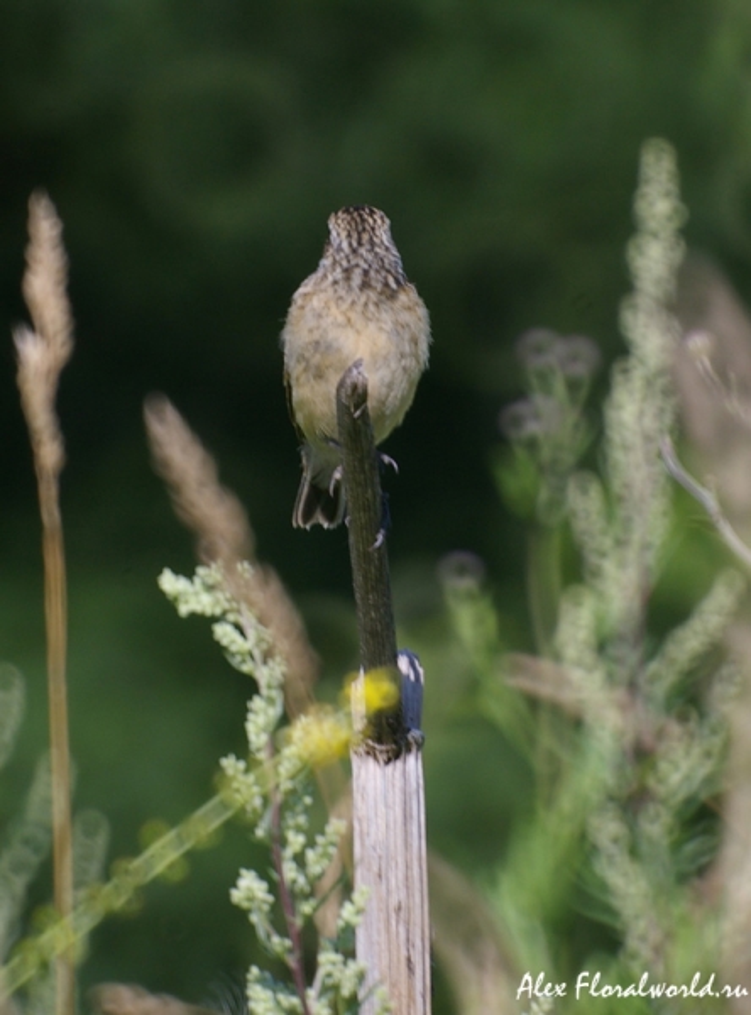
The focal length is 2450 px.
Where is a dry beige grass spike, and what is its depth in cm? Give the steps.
Location: (44, 332)
Endpoints: (44, 197), (44, 471)
Size in the image = 471 - 197 = 274 px
Actual size ≈ 8.8 cm
Distance from the camera = focal length × actual size / size in the image = 2450 × 8.8 / 274 = 78.7 cm
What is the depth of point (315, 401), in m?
1.12
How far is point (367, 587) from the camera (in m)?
0.66
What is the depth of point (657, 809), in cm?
85.0
